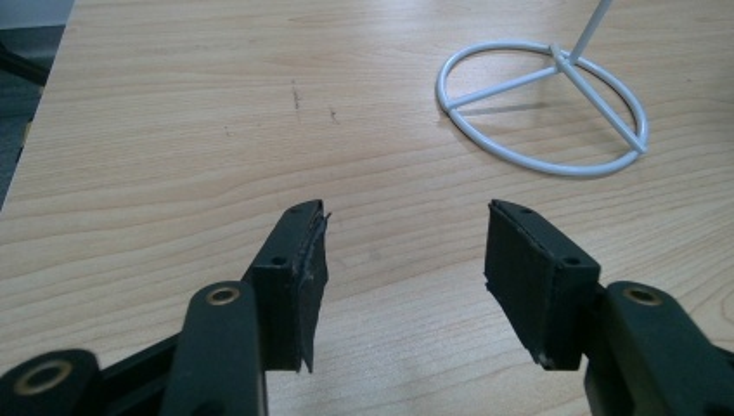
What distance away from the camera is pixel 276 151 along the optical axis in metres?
0.213

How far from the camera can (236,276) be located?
0.167 m

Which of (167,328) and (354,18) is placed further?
(354,18)

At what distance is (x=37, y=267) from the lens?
0.164 metres

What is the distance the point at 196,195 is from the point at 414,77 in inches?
6.43

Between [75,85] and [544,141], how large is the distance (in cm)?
29.8

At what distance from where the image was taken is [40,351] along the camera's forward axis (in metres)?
0.144

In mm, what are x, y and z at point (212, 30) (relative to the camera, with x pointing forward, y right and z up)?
(284, -118, 135)

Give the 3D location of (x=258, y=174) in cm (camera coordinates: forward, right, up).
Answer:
(20.3, -5.9, 1.8)

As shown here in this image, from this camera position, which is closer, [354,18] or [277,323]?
[277,323]

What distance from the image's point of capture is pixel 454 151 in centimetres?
22.1

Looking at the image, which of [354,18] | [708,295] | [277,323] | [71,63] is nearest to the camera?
[277,323]

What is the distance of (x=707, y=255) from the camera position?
7.37 inches

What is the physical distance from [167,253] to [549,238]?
161 millimetres

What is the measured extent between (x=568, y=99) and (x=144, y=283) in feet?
0.905

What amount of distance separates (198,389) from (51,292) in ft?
0.515

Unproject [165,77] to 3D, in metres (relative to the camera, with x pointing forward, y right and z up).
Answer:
(0.248, -0.134, 0.087)

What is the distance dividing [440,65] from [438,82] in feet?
0.093

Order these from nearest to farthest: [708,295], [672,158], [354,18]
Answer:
[708,295] → [672,158] → [354,18]

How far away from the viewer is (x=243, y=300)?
2.62 inches

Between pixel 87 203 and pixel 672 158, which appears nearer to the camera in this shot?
pixel 87 203

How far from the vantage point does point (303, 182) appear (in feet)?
0.659

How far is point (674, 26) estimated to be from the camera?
1.087ft
